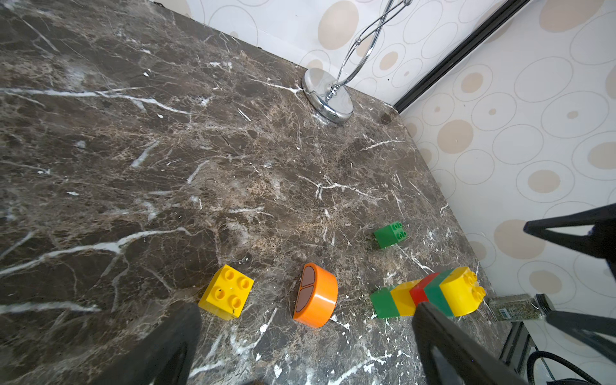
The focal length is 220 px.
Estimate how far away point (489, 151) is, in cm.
65.6
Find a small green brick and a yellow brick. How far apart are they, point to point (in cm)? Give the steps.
Small green brick: pixel (390, 234), depth ≈ 37.8 cm
Yellow brick: pixel (223, 300), depth ≈ 18.3 cm
Gap in the image plane ≈ 21.9 cm
Depth gap = 37.8 - 18.3 = 19.5 cm
Total distance = sqrt(gap in the image plane^2 + depth gap^2) = sqrt(21.9^2 + 19.5^2) = 29.3 cm
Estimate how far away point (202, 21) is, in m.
0.416
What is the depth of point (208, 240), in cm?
23.4
